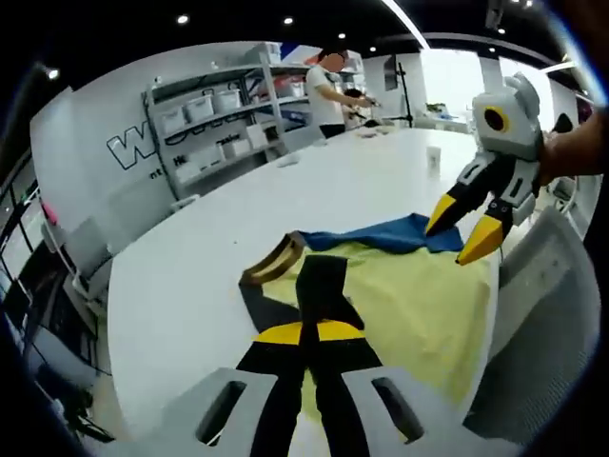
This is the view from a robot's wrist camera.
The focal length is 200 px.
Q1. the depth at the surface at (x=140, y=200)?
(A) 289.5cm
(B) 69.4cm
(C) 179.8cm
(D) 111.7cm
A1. C

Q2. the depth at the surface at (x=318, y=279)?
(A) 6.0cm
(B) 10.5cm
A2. B

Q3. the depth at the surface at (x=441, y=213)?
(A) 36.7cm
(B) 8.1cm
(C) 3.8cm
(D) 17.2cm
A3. D

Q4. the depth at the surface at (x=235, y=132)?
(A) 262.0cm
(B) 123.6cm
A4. A

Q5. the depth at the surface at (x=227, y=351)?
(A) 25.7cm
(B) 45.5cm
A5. A

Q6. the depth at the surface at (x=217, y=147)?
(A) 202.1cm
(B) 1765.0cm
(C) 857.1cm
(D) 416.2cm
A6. A

